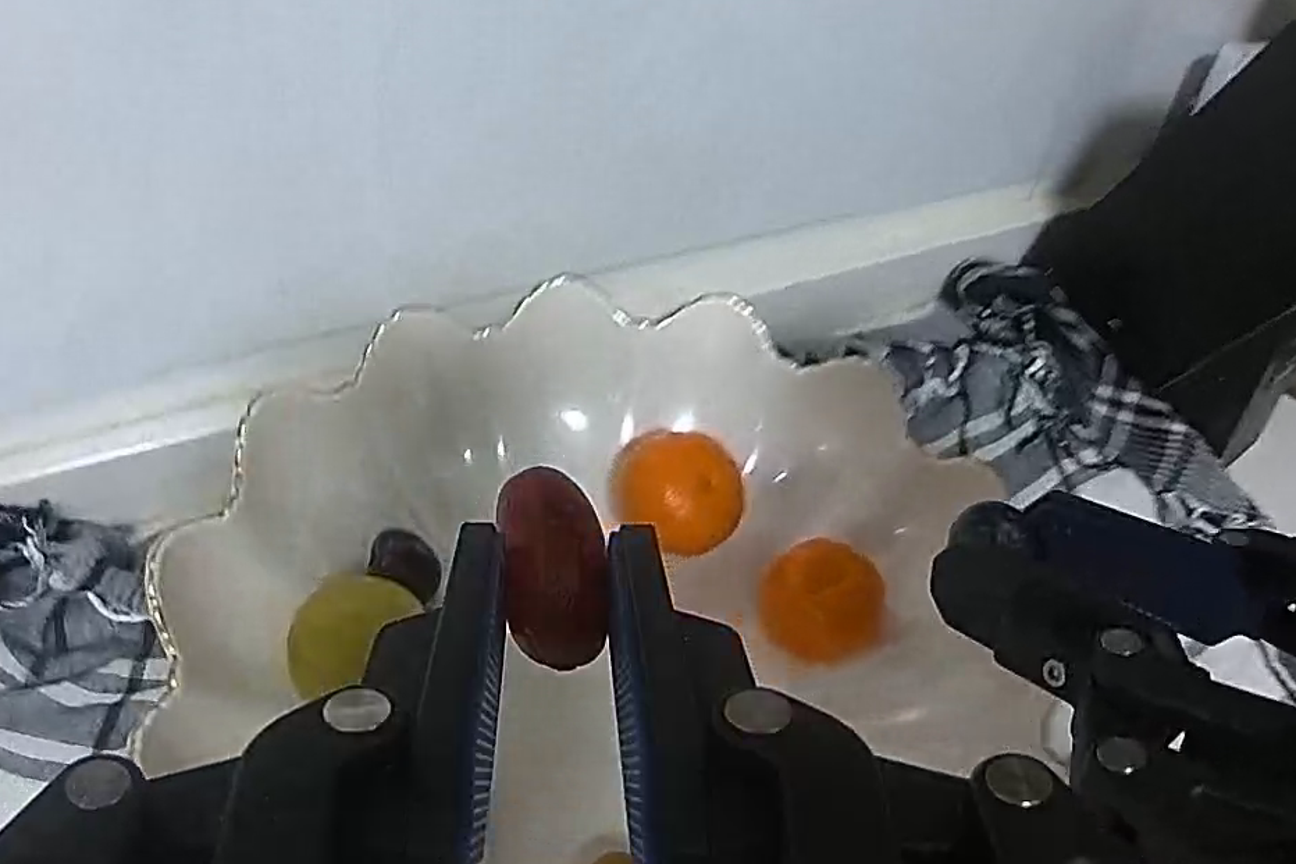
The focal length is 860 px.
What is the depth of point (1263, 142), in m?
0.288
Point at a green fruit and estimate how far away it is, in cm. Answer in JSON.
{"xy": [328, 639], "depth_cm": 23.8}
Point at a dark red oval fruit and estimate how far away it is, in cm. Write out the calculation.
Location: (552, 532)
Endpoints: (545, 466), (562, 669)
Span in the image = √((562 - 545)² + (669 - 466)²) = 204 px
Real span ≈ 3.2 cm
Distance = focal length · real span / span in the image = 860 · 3.2 / 204 = 13.5 cm
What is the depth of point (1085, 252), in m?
0.412
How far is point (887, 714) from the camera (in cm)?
26.5
